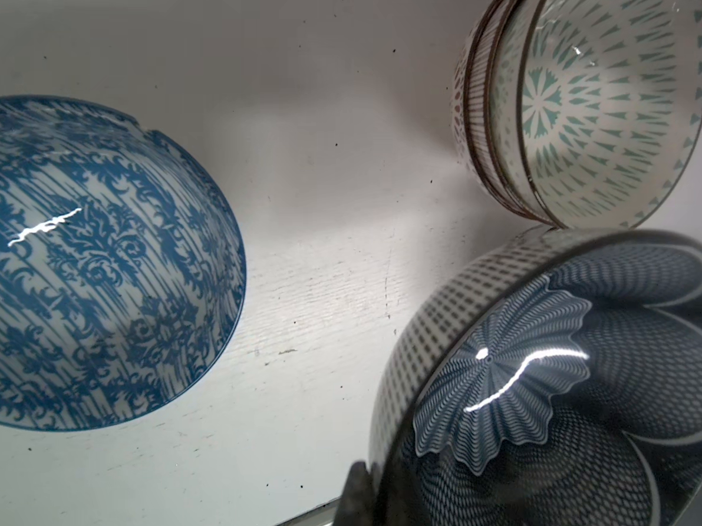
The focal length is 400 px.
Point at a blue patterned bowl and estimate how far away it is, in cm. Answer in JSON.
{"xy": [48, 263], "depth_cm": 17.7}
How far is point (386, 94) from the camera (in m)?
0.222
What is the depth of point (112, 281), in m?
0.190
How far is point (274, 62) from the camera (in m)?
0.198
